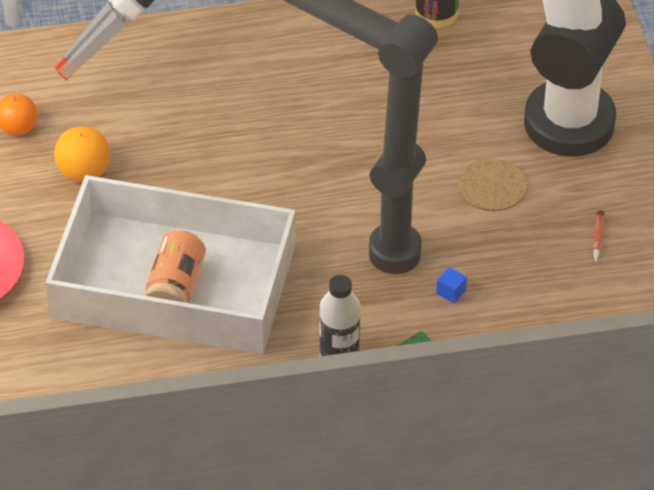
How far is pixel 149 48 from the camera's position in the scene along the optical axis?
403.9cm

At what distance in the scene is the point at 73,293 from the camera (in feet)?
11.965

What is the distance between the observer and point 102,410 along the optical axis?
9.938 ft

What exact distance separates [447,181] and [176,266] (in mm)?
441

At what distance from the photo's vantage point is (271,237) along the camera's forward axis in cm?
377.5

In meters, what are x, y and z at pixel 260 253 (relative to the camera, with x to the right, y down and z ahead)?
(-0.093, 0.012, 3.772)

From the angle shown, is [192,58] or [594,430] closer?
[594,430]

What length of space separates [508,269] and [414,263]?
0.133 m

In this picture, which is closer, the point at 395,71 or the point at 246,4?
the point at 395,71

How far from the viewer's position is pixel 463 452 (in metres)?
3.217

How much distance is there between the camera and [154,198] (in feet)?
12.355

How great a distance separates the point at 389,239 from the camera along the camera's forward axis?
12.200 feet

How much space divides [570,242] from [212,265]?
0.503 meters

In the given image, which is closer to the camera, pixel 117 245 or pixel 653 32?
pixel 117 245

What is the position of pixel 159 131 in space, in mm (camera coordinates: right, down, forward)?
(-244, -165, 3927)

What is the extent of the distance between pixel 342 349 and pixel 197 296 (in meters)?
0.243

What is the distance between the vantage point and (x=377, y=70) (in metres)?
4.011
